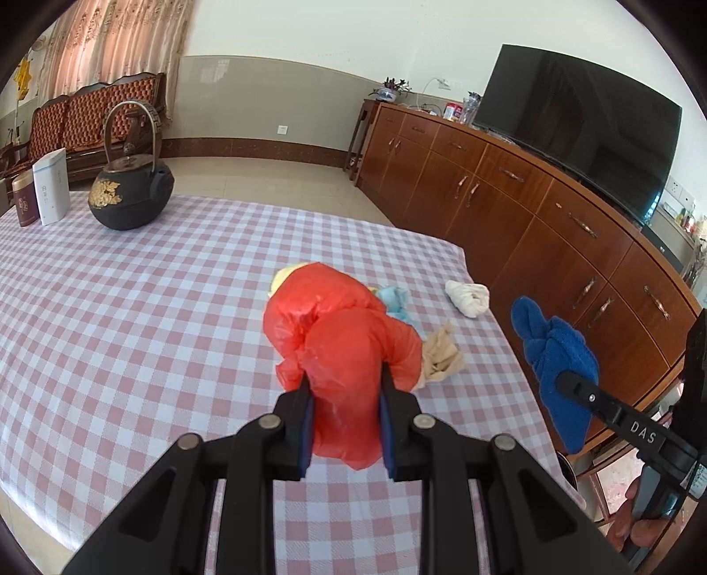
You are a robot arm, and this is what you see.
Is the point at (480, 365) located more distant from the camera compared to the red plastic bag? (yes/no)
Yes

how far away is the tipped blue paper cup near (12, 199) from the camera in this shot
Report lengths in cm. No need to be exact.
I don't see the tipped blue paper cup anywhere in the frame.

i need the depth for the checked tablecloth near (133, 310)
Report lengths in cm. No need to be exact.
Estimated at 21 cm.

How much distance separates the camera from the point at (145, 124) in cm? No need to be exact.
About 128 cm from the camera.

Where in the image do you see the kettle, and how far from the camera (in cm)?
(131, 195), 25 cm

